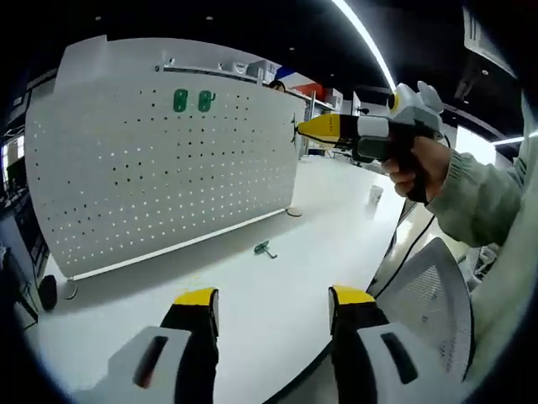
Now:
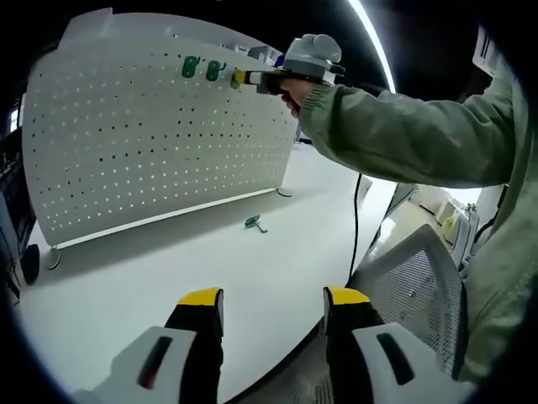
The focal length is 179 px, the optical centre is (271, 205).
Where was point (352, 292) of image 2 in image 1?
on the gripper
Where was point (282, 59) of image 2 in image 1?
[280, 72]
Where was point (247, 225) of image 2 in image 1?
[256, 252]
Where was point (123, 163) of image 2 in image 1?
[130, 201]
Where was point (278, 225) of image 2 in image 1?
[288, 248]
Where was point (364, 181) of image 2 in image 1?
[375, 189]
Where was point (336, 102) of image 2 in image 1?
moved
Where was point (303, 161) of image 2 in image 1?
[312, 174]
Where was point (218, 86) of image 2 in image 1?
[213, 116]
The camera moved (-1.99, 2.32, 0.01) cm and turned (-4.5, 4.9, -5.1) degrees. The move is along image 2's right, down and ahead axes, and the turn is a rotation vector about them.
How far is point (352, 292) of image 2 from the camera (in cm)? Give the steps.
In image 1: it moves with the camera, so can't triangulate
Estimated depth ~ 9.0 cm
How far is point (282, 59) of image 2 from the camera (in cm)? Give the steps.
In image 1: (280, 72)
Lens distortion: too large to triangulate
Estimated depth ~ 298.0 cm
